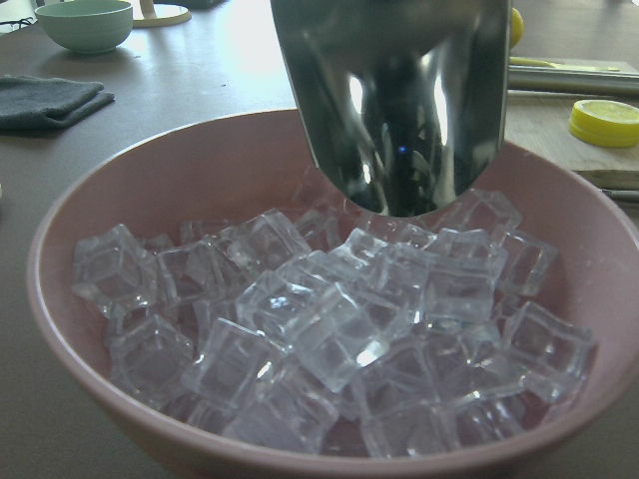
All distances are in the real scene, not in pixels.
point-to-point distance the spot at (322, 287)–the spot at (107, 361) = 3.2 inches
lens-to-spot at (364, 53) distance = 6.8 inches
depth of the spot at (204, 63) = 25.3 inches
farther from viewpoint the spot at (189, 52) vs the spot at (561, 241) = the spot at (189, 52)
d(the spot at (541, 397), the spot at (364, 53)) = 5.2 inches
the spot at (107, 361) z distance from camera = 6.1 inches
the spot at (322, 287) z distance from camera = 7.2 inches
